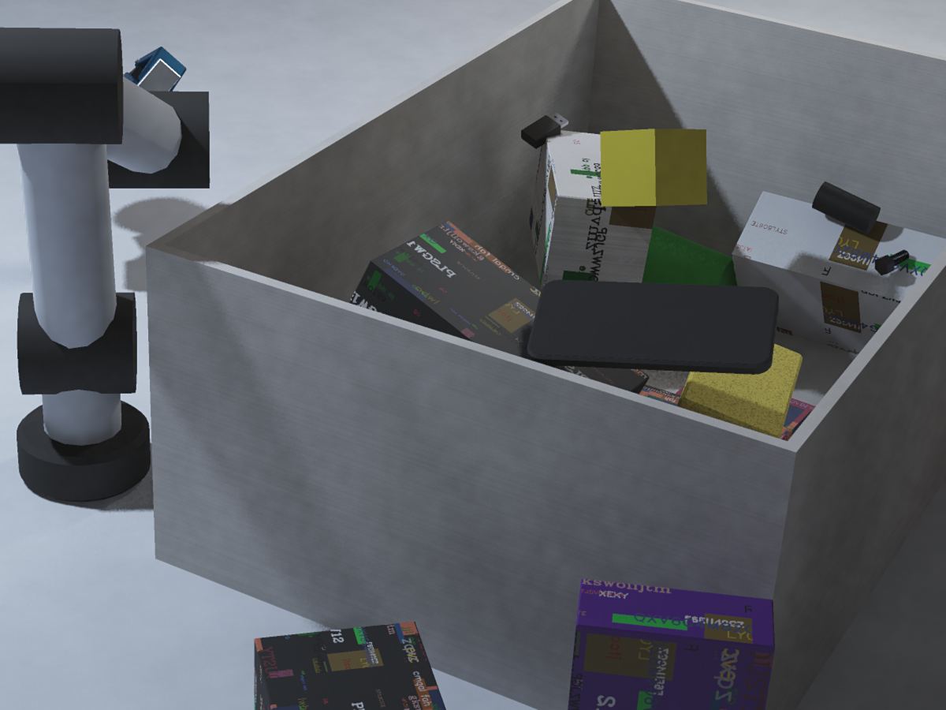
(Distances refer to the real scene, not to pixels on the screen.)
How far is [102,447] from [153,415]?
112 mm

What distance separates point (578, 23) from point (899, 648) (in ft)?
1.989

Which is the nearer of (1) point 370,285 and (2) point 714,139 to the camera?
(1) point 370,285

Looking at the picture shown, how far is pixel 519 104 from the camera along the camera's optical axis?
59.65 inches

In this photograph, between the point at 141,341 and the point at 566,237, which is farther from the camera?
the point at 141,341

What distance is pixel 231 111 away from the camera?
74.06 inches

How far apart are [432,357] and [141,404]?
15.91 inches

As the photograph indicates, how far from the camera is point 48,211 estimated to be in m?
1.162

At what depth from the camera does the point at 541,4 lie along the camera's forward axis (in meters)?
2.199

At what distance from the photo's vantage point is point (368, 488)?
44.29 inches

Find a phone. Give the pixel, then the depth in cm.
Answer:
[655,326], 118.3 cm

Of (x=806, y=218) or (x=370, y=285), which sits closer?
(x=370, y=285)

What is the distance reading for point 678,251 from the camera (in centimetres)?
150.7

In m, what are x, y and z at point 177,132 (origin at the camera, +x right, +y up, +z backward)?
(-0.194, 0.147, -1.291)

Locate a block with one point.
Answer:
[653, 167]

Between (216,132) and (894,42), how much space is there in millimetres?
781

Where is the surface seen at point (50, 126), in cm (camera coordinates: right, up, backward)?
(-23.8, 12.8, -110.4)

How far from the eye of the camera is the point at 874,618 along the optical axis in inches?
48.27

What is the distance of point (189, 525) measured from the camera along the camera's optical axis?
47.70 inches
